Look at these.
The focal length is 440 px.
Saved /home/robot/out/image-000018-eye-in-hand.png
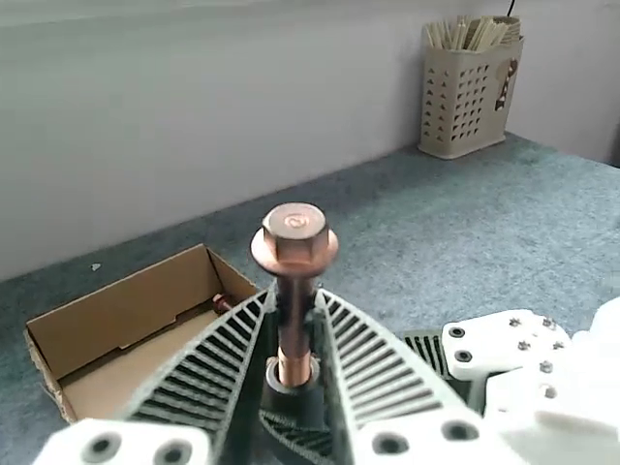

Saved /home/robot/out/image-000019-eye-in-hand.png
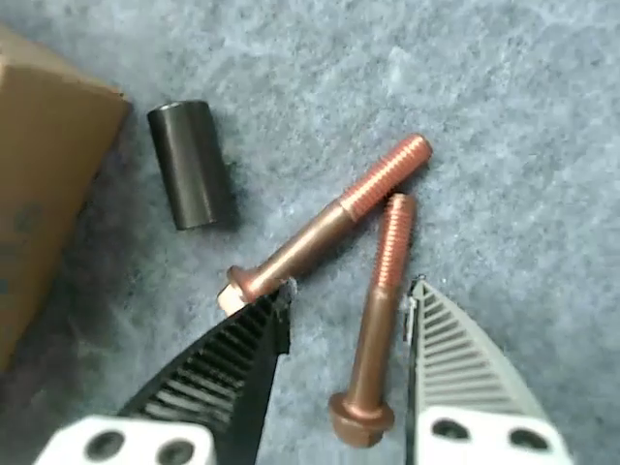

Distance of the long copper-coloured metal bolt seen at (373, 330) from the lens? 0.130 m
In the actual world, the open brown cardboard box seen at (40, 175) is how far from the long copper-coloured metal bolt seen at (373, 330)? 0.100 m
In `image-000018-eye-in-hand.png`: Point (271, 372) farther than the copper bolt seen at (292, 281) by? 0.038 m
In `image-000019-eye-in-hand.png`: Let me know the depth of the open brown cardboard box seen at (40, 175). 0.112 m
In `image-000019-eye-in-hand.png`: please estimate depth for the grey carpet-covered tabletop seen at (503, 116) 0.126 m
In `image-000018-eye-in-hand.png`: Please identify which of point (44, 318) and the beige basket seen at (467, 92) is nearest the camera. point (44, 318)
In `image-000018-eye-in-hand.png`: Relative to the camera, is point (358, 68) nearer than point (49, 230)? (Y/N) N
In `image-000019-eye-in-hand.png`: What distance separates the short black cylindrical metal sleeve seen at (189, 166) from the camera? 0.122 m
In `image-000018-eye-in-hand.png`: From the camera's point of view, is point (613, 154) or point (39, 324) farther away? point (613, 154)
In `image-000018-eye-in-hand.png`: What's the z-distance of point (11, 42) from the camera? 0.376 m
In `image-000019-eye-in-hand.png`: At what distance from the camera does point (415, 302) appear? 0.116 m
